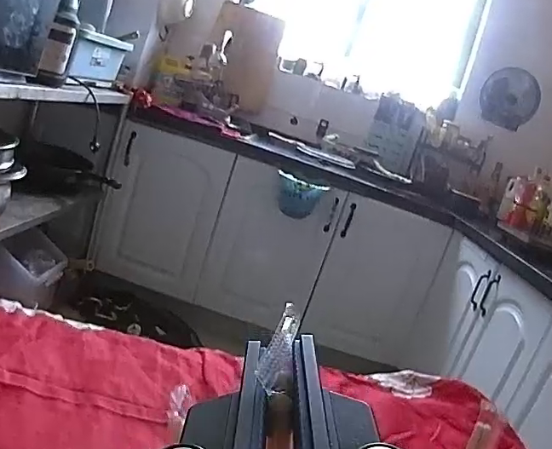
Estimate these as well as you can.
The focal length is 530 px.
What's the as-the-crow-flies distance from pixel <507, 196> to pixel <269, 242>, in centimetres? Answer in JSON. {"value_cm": 106.2}
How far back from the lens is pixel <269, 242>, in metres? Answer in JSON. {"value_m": 1.895}
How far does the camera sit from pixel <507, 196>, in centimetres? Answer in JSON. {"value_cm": 211.9}
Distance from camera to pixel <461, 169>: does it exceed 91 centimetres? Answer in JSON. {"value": true}
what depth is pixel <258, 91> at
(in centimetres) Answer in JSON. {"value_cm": 229.7}
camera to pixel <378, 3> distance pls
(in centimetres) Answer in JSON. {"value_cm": 234.5}
